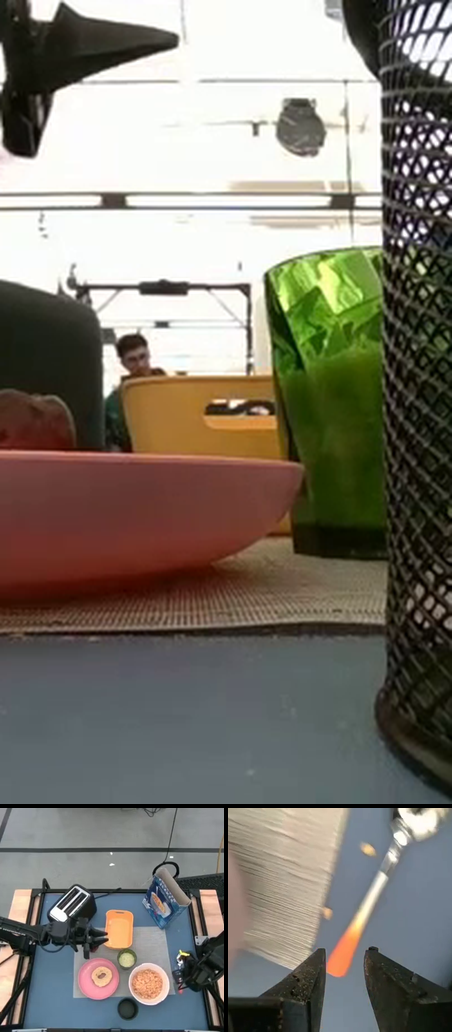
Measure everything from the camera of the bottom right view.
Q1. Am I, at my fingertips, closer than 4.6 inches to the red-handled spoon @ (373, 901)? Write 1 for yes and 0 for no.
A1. 1

